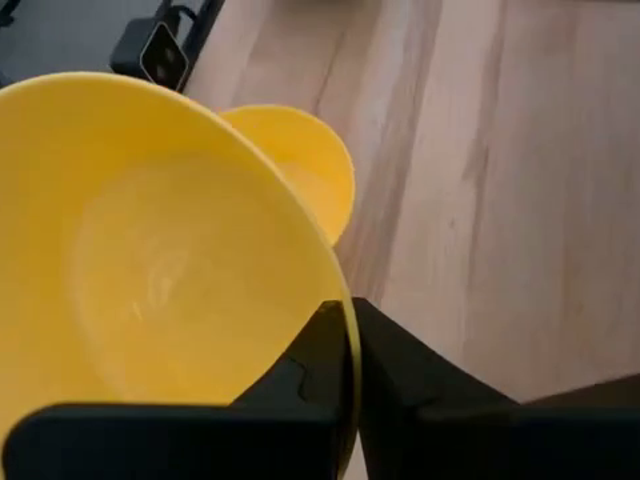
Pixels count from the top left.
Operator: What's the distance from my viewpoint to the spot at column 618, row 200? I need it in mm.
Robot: 256 mm
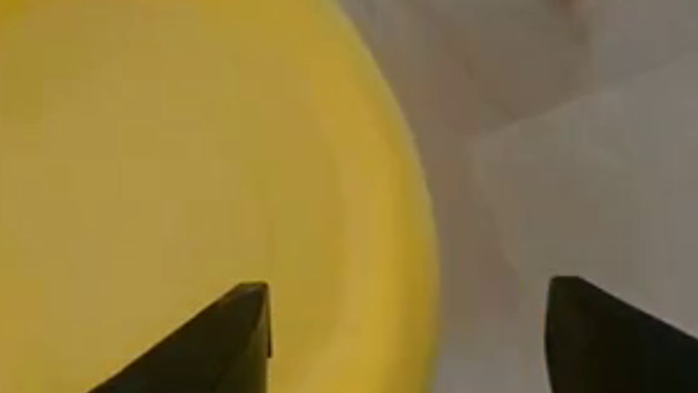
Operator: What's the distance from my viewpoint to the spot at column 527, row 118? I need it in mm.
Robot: 136 mm
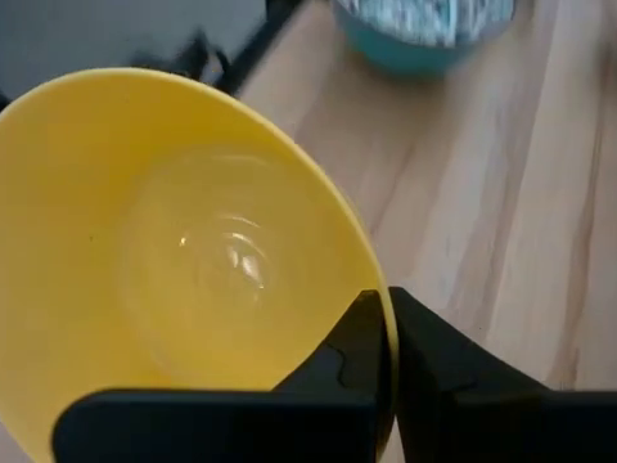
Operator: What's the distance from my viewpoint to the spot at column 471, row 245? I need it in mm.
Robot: 219 mm
